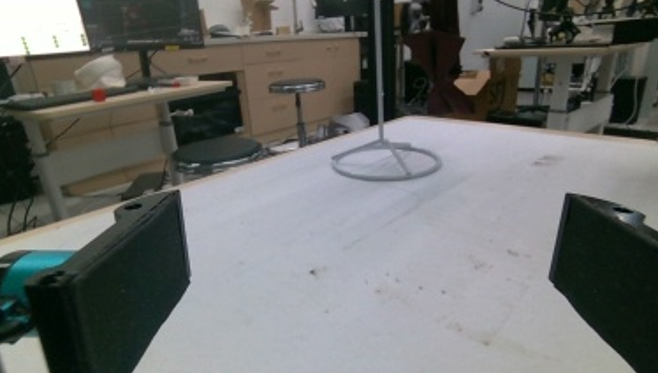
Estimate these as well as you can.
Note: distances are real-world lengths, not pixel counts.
Please give distance of pixel (648, 132) from pixel (108, 157). About 11.6 ft.
What's farther from the viewpoint: pixel (108, 157) or pixel (648, 132)? Pixel (648, 132) is deeper.
Checking: how far is pixel (212, 51) from my camera right now? It's 8.9 ft away.
Is pixel (484, 326) less than 0.91 ft away from where the picture was taken? Write 1 for yes and 0 for no. 1
what depth is pixel (231, 243) at Maybe 1.0 ft.
Which of pixel (273, 20) and pixel (482, 340) is at the greater distance from the camera? Pixel (273, 20) is the farther one.
